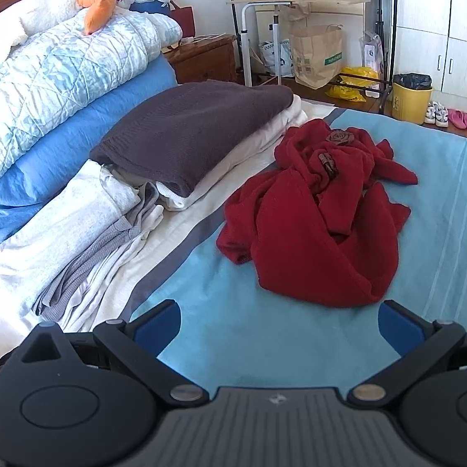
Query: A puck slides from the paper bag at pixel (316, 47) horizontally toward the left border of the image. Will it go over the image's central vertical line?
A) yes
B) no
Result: A
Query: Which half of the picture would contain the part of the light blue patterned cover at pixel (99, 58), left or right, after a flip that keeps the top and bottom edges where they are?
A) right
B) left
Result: A
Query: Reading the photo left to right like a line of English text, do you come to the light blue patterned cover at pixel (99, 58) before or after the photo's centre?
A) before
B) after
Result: A
